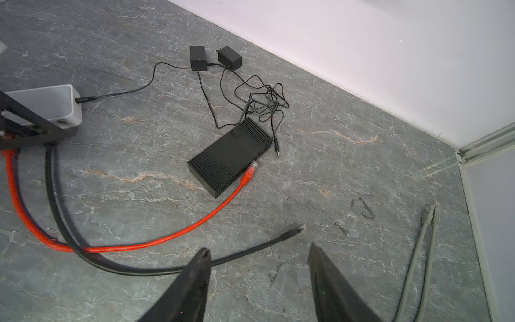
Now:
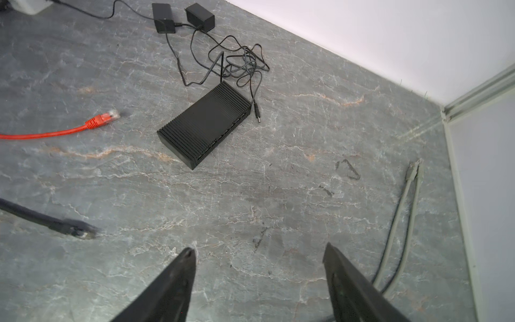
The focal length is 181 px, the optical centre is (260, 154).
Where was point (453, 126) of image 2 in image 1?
[469, 169]
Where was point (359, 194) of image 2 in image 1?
[374, 235]
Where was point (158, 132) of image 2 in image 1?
[188, 162]
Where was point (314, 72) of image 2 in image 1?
[330, 110]
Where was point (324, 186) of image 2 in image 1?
[339, 223]
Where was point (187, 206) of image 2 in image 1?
[209, 234]
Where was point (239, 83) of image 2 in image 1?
[261, 118]
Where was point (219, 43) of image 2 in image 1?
[245, 81]
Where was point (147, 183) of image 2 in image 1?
[174, 209]
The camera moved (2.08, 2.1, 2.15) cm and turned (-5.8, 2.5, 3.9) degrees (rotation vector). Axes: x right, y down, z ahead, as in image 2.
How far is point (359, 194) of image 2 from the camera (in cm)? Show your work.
Same point in image 1: (374, 235)
Lens distortion: small, but non-square pixels can throw off triangulation
Estimated depth ≈ 31.7 cm
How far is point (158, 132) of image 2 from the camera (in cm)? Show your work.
Same point in image 1: (188, 162)
Lens distortion: small
Corrected for the turn = (188, 162) rotated by (5.8, -2.5, -3.9) degrees = (179, 149)
Disparity in x = 179 - 158 = 21 px
Pixels from centre = 179 - 260 = -81 px
Depth = (focal length × move right - pixels from centre × move ahead) / disparity = (181 × 2.08 - (-81) × 2.15) / 21 = (376.48 - (-174.15)) / 21 = 550.63 / 21 = 26.2 cm
